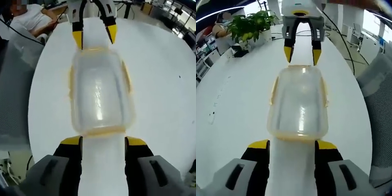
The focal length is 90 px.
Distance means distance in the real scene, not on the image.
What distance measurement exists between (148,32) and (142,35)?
0.309 feet

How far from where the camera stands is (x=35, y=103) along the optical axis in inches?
8.51

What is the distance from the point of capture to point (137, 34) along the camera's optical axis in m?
0.311

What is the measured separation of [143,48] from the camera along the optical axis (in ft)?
0.907

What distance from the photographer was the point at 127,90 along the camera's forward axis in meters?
0.221

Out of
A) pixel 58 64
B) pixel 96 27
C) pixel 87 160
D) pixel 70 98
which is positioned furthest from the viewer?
pixel 96 27

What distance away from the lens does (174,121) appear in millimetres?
188

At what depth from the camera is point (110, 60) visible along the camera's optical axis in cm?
25.1

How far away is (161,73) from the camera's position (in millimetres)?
238

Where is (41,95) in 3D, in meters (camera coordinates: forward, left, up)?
(0.223, 0.170, 0.009)

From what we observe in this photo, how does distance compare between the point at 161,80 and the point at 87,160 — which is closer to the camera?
the point at 87,160

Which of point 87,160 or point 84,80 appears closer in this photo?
point 87,160

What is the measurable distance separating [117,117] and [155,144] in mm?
138

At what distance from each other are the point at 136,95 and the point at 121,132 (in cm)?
10.3

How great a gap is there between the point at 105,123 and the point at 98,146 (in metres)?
0.057

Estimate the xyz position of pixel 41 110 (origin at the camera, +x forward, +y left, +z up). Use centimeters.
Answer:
(21.0, 16.2, -3.3)

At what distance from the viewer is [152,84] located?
0.226 meters

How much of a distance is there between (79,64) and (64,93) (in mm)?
99

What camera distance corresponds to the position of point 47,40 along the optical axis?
1.701ft

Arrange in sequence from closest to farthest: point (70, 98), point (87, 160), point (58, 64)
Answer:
point (87, 160)
point (70, 98)
point (58, 64)

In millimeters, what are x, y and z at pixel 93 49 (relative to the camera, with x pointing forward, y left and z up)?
(268, 19, 166)

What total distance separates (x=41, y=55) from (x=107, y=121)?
0.354m

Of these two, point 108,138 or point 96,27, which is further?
point 96,27
